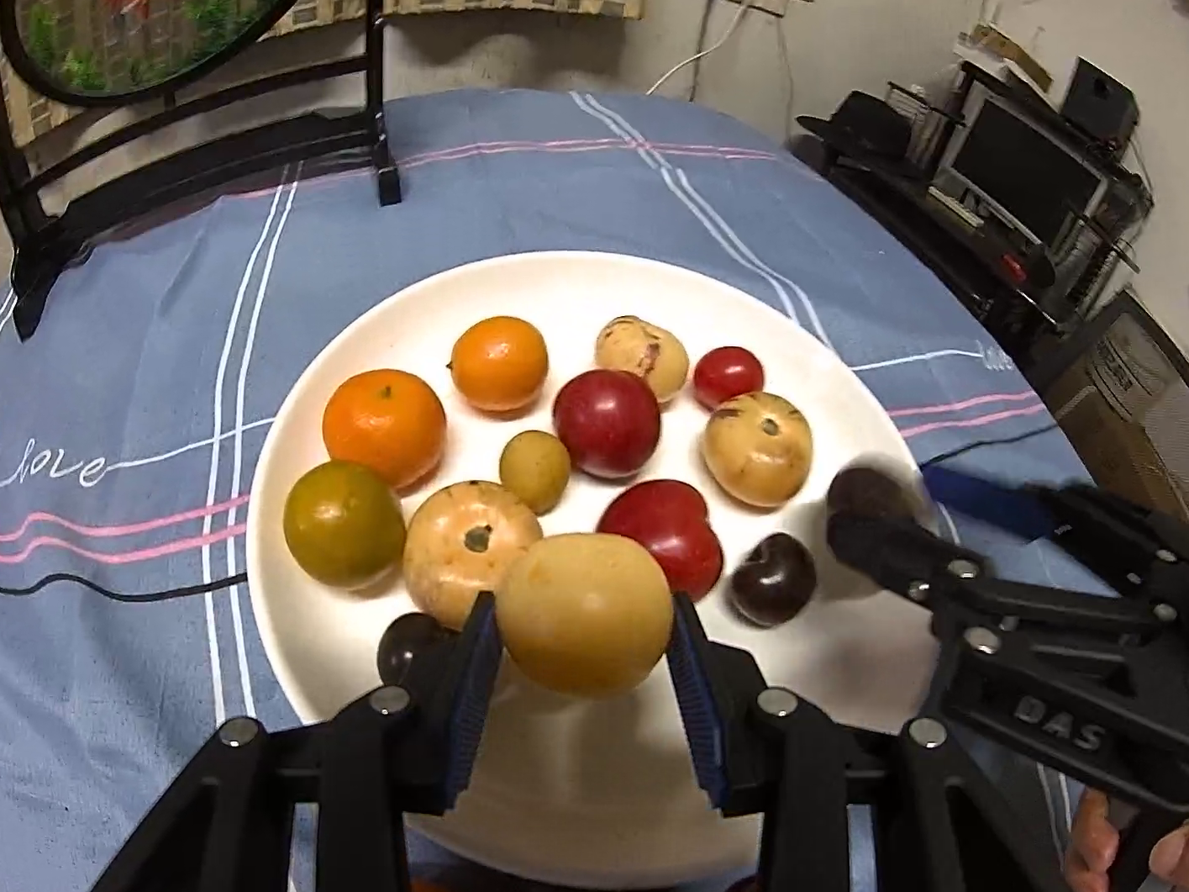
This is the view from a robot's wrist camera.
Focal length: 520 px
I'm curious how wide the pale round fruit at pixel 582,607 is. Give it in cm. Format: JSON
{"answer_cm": 3.6}
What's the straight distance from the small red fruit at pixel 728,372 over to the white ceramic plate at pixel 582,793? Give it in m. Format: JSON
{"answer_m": 0.168}
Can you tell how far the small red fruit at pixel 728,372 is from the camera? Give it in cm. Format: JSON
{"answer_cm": 20.7}
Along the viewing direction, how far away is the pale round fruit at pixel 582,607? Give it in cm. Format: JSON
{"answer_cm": 9.5}
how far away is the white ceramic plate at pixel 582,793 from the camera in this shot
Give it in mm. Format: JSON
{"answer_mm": 131}
